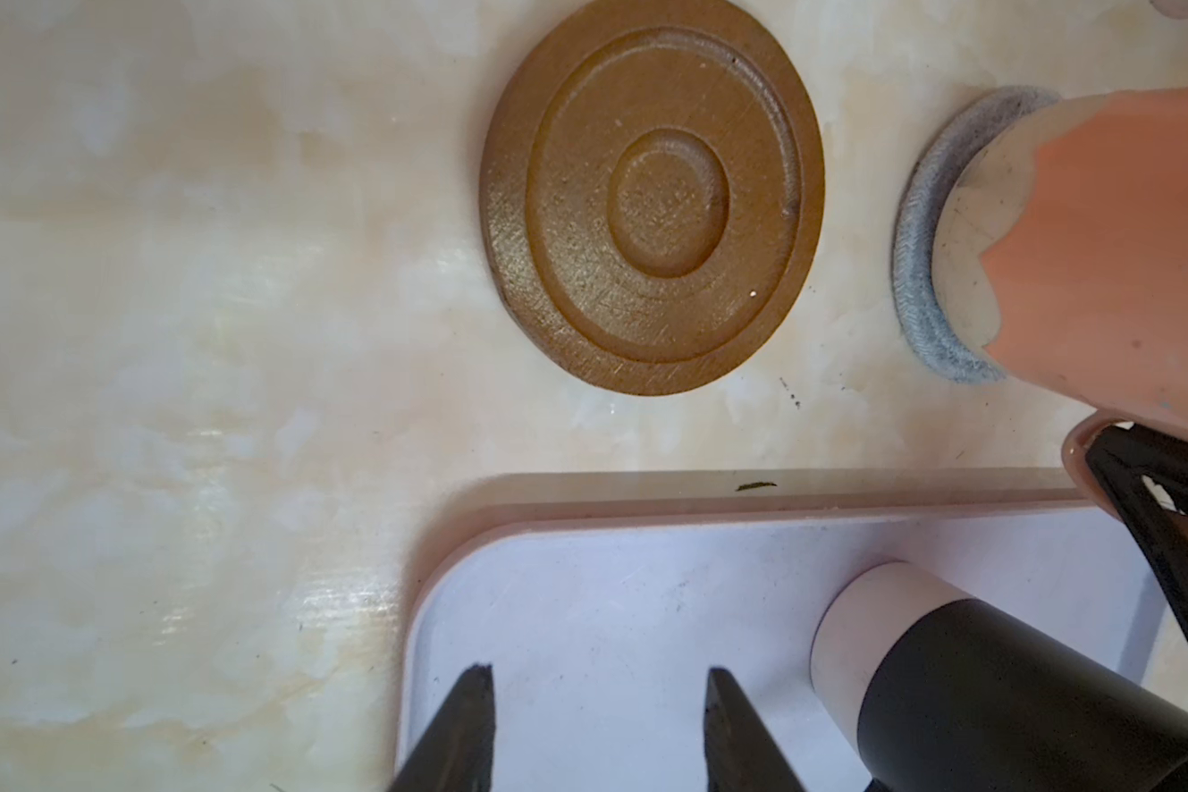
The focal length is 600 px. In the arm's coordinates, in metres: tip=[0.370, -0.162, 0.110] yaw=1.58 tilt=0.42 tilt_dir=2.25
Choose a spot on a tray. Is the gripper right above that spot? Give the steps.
Tray: at (569, 599)
Where the gripper would land: (484, 464)
Error right in the picture ≈ 0.027 m
Error up in the picture ≈ -0.048 m
Picture right, in the arm's axes = (cos(yaw), sin(yaw)) = (cos(1.58), sin(1.58)) = (-0.009, 1.000)
Picture up, in the arm's axes = (-sin(yaw), cos(yaw)) = (-1.000, -0.009)
Move = error right × picture right + error up × picture up = 0.027 × (-0.009, 1.000) + (-0.048) × (-1.000, -0.009) = (0.048, 0.027) m
Goal = tip + move = (0.370, -0.162) + (0.048, 0.027) = (0.418, -0.135) m
Length of the move = √(0.048² + 0.027²) = 0.055 m
Lined up (within 0.02 m)? 0.055 ≥ 0.02, so no
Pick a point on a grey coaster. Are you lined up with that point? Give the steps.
Grey coaster: at (925, 236)
Where the gripper would land: (484, 464)
Error right in the picture ≈ 0.161 m
Error up in the picture ≈ 0.063 m
Picture right, in the arm's axes = (cos(yaw), sin(yaw)) = (cos(1.58), sin(1.58)) = (-0.009, 1.000)
Picture up, in the arm's axes = (-sin(yaw), cos(yaw)) = (-1.000, -0.009)
Move = error right × picture right + error up × picture up = 0.161 × (-0.009, 1.000) + 0.063 × (-1.000, -0.009) = (-0.064, 0.160) m
Goal = tip + move = (0.370, -0.162) + (-0.064, 0.160) = (0.306, -0.002) m
Length of the move = √((-0.064)² + 0.160²) = 0.172 m
Lined up (within 0.02 m)? 0.172 ≥ 0.02, so no
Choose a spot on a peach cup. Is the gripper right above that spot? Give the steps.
Peach cup: at (1174, 236)
Where the gripper would land: (484, 464)
Error right in the picture ≈ 0.158 m
Error up in the picture ≈ 0.065 m
Picture right, in the arm's axes = (cos(yaw), sin(yaw)) = (cos(1.58), sin(1.58)) = (-0.009, 1.000)
Picture up, in the arm's axes = (-sin(yaw), cos(yaw)) = (-1.000, -0.009)
Move = error right × picture right + error up × picture up = 0.158 × (-0.009, 1.000) + 0.065 × (-1.000, -0.009) = (-0.066, 0.157) m
Goal = tip + move = (0.370, -0.162) + (-0.066, 0.157) = (0.304, -0.005) m
Length of the move = √((-0.066)² + 0.157²) = 0.170 m
Lined up (within 0.02 m)? 0.170 ≥ 0.02, so no
